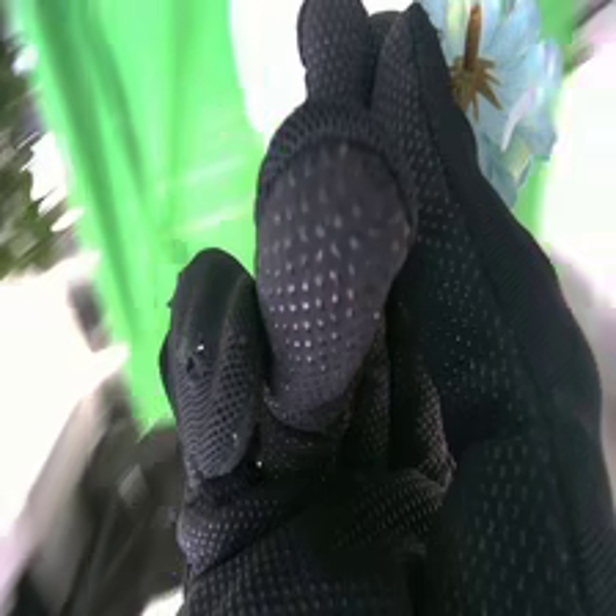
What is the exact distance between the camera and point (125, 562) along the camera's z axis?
2.029 m

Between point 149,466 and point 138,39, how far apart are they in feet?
6.351

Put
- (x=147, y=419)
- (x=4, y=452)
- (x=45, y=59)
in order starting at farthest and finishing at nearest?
(x=4, y=452)
(x=147, y=419)
(x=45, y=59)

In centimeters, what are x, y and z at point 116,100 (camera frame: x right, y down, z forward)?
(-66.3, -39.3, 105.0)

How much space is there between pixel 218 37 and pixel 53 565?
8.119 feet

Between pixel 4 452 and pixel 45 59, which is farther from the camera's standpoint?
pixel 4 452

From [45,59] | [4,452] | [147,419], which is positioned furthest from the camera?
[4,452]

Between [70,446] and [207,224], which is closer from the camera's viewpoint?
[207,224]

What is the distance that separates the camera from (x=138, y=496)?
225.9 cm

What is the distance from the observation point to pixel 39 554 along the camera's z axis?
83.36 inches

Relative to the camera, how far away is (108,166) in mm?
1105

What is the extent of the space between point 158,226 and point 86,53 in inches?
14.63

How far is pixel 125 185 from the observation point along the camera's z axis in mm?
1125

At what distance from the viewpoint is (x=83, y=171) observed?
1.085 metres

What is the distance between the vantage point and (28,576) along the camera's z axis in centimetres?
203.8

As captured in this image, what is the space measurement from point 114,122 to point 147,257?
0.940ft

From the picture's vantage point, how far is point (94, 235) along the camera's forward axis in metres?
1.149

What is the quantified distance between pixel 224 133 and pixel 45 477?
221.8 cm

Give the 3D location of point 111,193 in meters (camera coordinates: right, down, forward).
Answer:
(-0.731, -0.230, 1.128)

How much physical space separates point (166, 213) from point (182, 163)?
0.130 metres

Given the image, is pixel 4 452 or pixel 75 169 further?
pixel 4 452

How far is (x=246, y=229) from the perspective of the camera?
117.2cm

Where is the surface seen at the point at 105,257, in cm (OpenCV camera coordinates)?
(-78.7, -10.4, 118.2)
